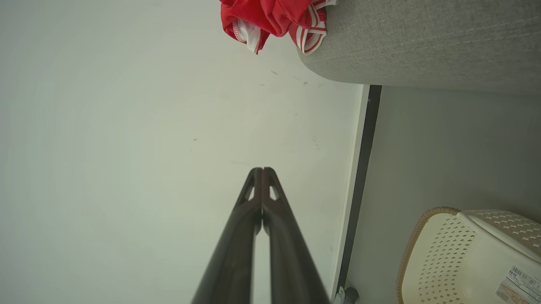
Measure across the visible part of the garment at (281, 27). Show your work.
True size ≈ 13.7 cm
Opposite edges: (222, 27), (325, 27)
Size in pixels = 325 - 222 = 103 px
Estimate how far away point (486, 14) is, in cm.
10.8
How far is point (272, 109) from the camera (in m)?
0.623
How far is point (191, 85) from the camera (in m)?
0.561
